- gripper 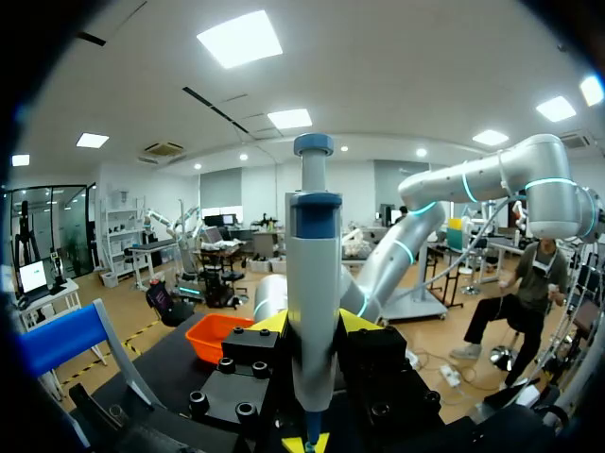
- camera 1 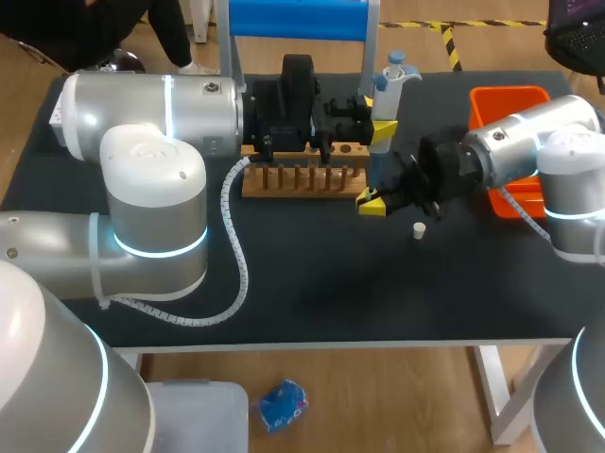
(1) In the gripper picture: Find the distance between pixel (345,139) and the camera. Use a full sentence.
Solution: Along the camera's viewing axis, pixel (345,139) is 3.52 m out.
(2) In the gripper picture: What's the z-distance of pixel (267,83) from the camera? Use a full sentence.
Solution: The camera sees pixel (267,83) at a depth of 1.74 m.
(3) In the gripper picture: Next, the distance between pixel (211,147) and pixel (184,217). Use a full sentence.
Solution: Taking depth into account, pixel (211,147) and pixel (184,217) are 1.80 m apart.
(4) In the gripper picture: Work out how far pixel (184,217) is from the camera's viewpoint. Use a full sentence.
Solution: The depth of pixel (184,217) is 2.77 m.
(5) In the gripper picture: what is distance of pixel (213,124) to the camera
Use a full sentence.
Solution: Pixel (213,124) appears at a camera distance of 2.54 m.
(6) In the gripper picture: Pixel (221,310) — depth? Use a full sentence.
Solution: In camera coordinates, pixel (221,310) has a depth of 2.18 m.
